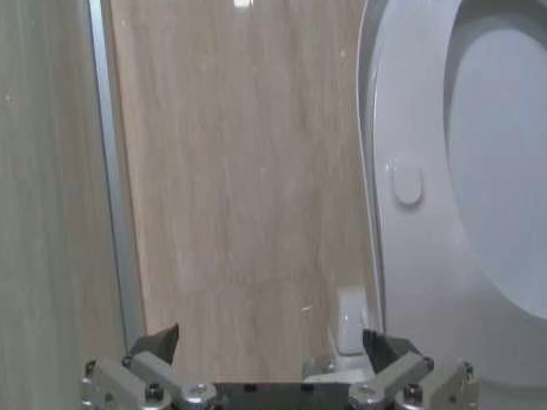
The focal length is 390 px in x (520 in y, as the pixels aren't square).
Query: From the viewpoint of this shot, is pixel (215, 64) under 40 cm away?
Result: No.
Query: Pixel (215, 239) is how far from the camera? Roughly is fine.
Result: Somewhere near 75 cm.
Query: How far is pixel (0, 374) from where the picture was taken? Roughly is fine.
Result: Its depth is about 71 cm.
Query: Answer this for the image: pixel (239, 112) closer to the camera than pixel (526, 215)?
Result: No.
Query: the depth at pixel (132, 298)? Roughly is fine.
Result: 70 cm.
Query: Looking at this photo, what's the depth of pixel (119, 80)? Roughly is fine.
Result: It's about 72 cm away.
